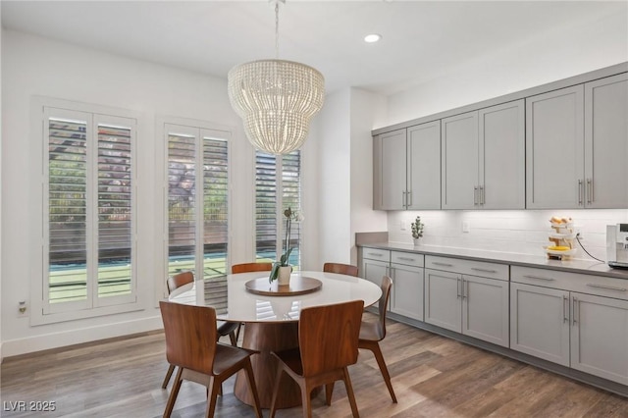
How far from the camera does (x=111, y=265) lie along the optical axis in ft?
12.2

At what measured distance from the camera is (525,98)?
10.8 ft

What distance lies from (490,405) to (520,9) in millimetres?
3023

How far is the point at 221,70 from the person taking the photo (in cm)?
417

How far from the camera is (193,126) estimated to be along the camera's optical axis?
4.18 metres

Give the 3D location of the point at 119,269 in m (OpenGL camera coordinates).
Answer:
(-2.02, -0.63, -3.75)

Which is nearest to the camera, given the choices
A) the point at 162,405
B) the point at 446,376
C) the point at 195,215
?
the point at 162,405

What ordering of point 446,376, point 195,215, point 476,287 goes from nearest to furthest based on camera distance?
point 446,376, point 476,287, point 195,215

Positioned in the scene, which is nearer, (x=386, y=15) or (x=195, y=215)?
(x=386, y=15)

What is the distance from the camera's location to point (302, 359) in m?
1.93

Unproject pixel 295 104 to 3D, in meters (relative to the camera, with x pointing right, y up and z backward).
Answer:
(-0.12, 0.71, -2.45)

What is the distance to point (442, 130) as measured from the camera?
404 centimetres

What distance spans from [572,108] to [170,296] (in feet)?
11.4

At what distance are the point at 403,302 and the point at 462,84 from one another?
2585mm

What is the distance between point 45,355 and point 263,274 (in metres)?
2.10

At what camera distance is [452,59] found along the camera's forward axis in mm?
3893

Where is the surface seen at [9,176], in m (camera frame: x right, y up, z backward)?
(-2.72, 0.29, -3.23)

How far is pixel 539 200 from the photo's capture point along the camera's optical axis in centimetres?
322

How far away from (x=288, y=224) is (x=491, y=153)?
88.9 inches

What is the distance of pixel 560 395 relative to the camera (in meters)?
2.58

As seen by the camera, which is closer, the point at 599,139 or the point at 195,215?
the point at 599,139

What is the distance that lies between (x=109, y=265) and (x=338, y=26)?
10.6ft

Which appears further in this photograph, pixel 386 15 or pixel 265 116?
pixel 386 15
